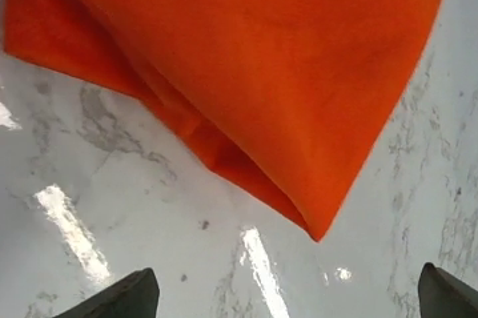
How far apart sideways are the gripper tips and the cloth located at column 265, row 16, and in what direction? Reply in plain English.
Looks like 0.2 in to the left.

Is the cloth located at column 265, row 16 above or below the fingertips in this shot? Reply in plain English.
The cloth located at column 265, row 16 appears above the fingertips in the shot.

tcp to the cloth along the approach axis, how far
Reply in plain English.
Close to 2.5 in.

